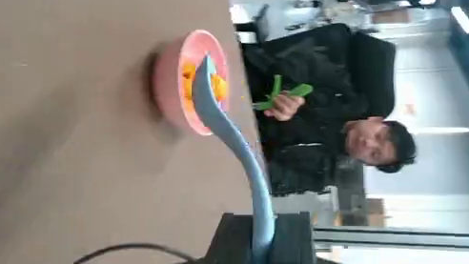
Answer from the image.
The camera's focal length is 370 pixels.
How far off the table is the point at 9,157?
Its height is 0.000 m.
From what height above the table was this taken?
It's 0.260 m up.
